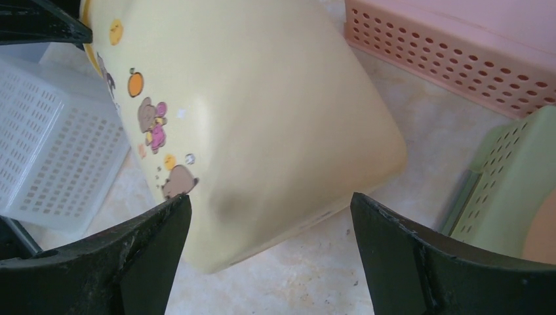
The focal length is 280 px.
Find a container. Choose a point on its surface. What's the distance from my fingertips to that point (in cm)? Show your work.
Where the fingertips would meet: at (270, 198), depth ≈ 14.9 cm
Container: at (263, 132), depth ≈ 17.1 cm
Forward = object depth − fingertip depth = 17.1 − 14.9 = 2.2 cm
Right of the fingertips ≈ -0.5 cm
Down from the fingertips ≈ -3.6 cm
Distance = √(forward² + right² + down²) = √(2.2² + (-0.5)² + (-3.6)²) = 4.2 cm
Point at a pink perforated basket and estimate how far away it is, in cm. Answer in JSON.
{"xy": [475, 45], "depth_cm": 25.3}
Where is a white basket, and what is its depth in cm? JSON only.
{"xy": [64, 146], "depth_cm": 40.8}
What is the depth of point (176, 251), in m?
0.126
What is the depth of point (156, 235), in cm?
10.4
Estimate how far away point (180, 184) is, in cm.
17.7
